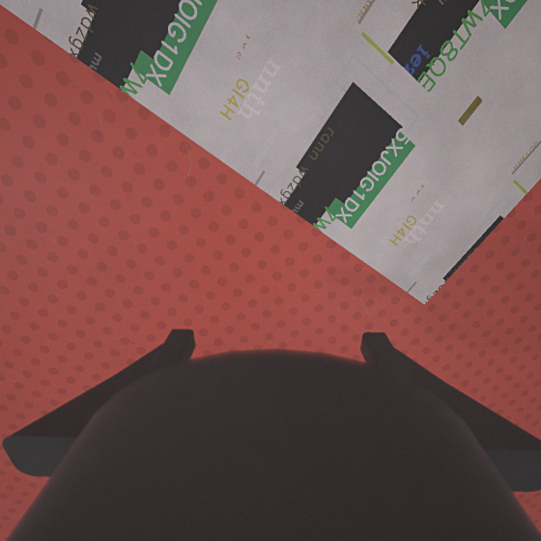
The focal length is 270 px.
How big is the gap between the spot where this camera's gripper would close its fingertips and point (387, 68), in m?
0.148

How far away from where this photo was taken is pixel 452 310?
0.193 metres

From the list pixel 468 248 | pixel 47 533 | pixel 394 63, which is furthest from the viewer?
pixel 468 248

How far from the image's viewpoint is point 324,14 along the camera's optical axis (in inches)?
5.21

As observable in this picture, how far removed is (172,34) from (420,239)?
17.5 cm

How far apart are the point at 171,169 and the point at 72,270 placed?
8.7 centimetres

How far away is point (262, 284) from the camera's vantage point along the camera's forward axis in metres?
0.177

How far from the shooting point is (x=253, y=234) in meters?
0.166

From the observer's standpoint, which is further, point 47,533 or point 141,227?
point 141,227

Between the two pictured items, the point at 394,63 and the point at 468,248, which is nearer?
the point at 394,63

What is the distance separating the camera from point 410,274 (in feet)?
0.594

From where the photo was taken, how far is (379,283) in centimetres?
18.2

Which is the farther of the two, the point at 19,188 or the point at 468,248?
the point at 468,248

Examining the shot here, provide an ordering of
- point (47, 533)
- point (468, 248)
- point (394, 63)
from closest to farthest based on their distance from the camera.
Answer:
1. point (47, 533)
2. point (394, 63)
3. point (468, 248)

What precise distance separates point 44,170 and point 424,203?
0.216m

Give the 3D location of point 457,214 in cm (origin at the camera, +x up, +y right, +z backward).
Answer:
(3.4, 11.6, -17.0)

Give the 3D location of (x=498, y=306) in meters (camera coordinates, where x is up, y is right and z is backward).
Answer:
(-0.026, 0.162, -0.194)

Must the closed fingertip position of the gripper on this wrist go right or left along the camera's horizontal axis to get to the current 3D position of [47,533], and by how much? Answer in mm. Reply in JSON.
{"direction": "left", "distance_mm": 22}

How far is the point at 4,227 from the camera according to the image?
0.155 meters

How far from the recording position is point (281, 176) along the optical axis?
0.156m

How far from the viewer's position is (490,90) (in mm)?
148

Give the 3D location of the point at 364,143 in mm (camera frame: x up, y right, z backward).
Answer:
(71, 52, -153)

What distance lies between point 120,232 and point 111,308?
0.168 ft

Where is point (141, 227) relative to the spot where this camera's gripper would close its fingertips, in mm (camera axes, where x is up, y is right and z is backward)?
(50, -78, -60)

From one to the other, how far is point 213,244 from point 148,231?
3.8 cm

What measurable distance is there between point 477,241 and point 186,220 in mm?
183
